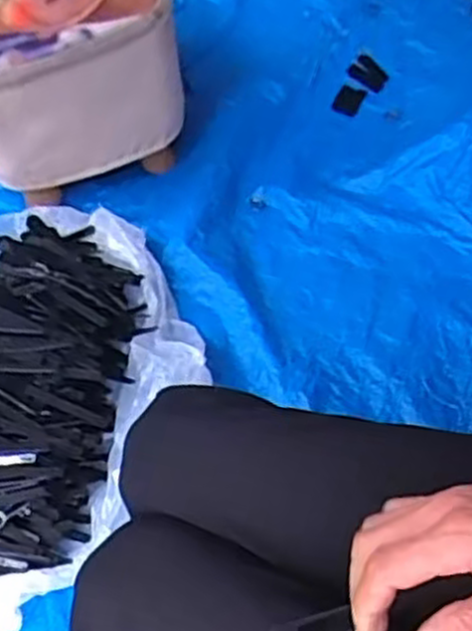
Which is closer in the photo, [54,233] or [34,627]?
[34,627]

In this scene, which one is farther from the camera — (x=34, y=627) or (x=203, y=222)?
(x=203, y=222)

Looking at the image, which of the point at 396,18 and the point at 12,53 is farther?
the point at 396,18

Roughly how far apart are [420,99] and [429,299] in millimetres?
323

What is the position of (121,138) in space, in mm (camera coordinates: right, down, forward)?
(-135, -206, 1004)

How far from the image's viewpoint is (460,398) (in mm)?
932

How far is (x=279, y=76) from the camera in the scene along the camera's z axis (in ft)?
3.971

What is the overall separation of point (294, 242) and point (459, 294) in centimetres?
22.7

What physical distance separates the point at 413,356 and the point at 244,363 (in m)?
0.211

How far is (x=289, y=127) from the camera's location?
3.842 ft

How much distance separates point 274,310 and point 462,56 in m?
0.515

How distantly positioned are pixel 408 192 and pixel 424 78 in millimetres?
202

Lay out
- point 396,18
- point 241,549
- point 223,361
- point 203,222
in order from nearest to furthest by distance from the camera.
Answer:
1. point 241,549
2. point 223,361
3. point 203,222
4. point 396,18

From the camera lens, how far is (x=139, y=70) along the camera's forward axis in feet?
3.085

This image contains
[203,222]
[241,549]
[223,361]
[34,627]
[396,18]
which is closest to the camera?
[241,549]

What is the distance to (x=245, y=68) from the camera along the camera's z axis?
1204 millimetres

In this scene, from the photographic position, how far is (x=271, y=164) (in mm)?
1120

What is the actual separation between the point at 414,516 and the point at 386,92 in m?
0.955

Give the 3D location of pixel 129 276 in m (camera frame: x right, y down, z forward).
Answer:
(-0.125, -0.043, 0.966)

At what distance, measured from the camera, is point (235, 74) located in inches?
47.15

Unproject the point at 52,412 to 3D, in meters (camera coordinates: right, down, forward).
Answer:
(-0.196, 0.106, 0.844)

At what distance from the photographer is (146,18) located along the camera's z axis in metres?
0.895

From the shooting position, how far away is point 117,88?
3.080 feet
